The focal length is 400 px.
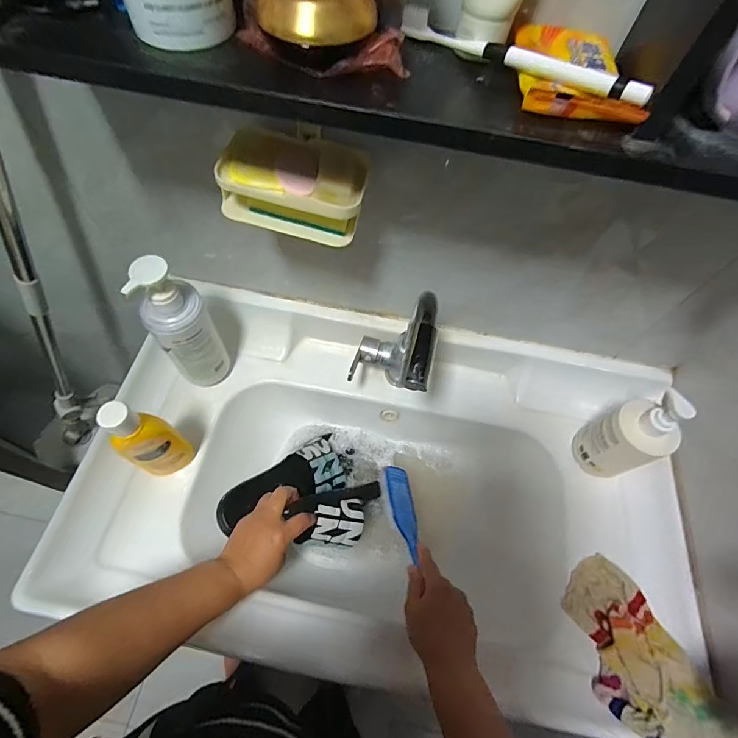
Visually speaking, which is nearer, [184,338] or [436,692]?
[436,692]

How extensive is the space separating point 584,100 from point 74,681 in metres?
0.527

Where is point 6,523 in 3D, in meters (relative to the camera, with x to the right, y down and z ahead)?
(-1.217, 0.518, 1.315)

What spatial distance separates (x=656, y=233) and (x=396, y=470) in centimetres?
52.6

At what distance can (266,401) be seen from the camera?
685mm

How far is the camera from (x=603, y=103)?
0.249 metres

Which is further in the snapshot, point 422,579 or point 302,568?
point 302,568

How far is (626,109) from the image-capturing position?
24.9 centimetres

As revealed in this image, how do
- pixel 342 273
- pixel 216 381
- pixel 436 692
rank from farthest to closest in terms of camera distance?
pixel 216 381, pixel 342 273, pixel 436 692

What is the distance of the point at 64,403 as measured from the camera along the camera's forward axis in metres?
0.904

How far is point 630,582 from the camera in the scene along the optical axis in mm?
520

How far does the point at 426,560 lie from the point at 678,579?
0.336 meters

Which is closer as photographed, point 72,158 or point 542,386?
point 72,158

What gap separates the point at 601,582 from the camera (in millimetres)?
540

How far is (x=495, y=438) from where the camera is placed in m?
0.697

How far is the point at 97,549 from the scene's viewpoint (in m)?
0.522

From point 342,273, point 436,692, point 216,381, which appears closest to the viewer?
point 436,692

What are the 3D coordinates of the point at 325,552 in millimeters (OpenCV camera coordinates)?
(-67, 283, 617)

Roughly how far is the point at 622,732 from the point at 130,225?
878 millimetres

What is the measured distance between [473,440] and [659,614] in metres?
0.325

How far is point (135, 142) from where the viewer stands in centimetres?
44.6

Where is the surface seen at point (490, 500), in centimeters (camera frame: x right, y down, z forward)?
(20.1, 21.6, 66.6)

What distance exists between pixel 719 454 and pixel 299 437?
0.612 meters
